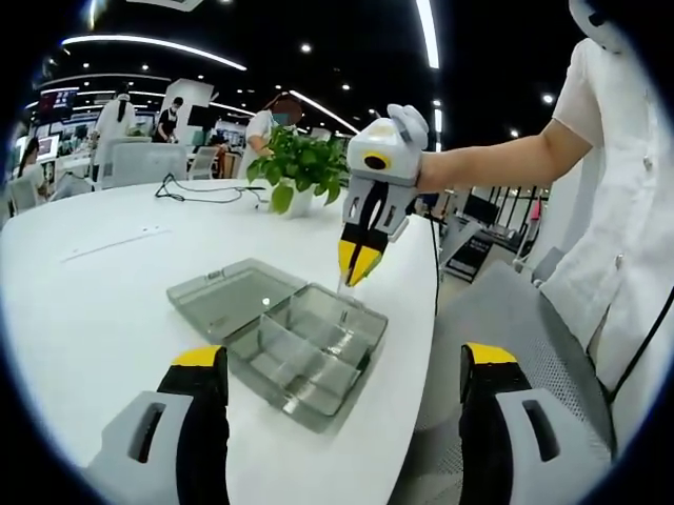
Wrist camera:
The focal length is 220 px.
Pixel 264,249: more than 8 inches from the lens or not?
Answer: Yep
Please compute the straight-line distance between pixel 216,149 and pixel 365,275. (in inches) Round it.
Answer: ~122 inches
Estimate the distance that separates pixel 476,168 and pixel 401,281. (in inches) Round it.
Answer: ~12 inches
Tell me the distance from the viewpoint to pixel 216,149. (in inches) Round it.
Answer: ~96 inches
What's the camera's distance to pixel 475,340 (inches)? Round it.
Answer: ~10 inches
Judging from the image, how far is pixel 264,249 from pixel 475,340 (inches)? Round it.
Answer: ~17 inches
